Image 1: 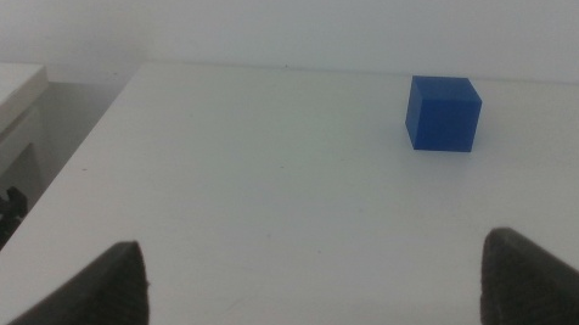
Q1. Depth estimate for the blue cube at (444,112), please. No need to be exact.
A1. 467 millimetres

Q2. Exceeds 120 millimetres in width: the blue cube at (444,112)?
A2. no

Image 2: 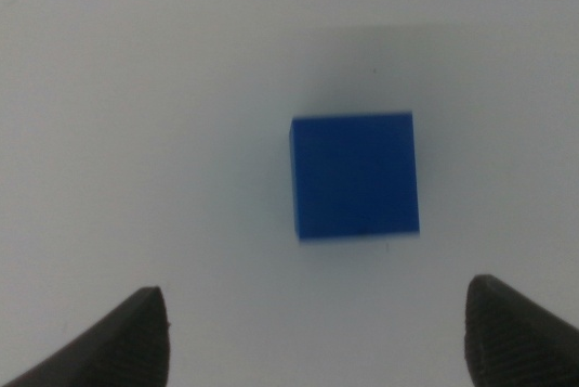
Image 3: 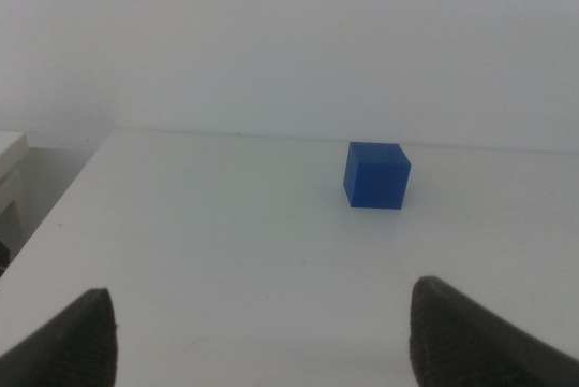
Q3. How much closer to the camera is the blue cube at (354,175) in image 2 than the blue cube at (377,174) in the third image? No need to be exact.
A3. 266 millimetres

